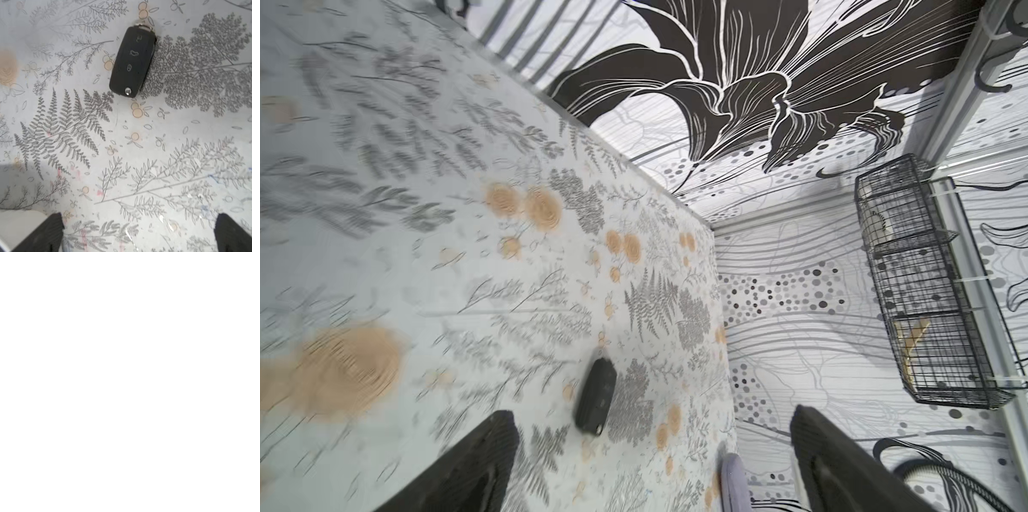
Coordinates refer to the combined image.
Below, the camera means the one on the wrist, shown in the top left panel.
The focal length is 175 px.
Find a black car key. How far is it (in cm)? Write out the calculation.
Location: (133, 60)
Endpoints: (117, 54), (150, 65)
Size in pixels = sqrt((150 - 117)**2 + (65 - 54)**2) = 35 px
Physical size ~ 3.5 cm
Distance from the camera = focal length * physical size / size in pixels = 175 * 3.5 / 35 = 17.5 cm
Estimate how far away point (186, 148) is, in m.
0.176
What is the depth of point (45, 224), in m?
0.082
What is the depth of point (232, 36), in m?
0.161
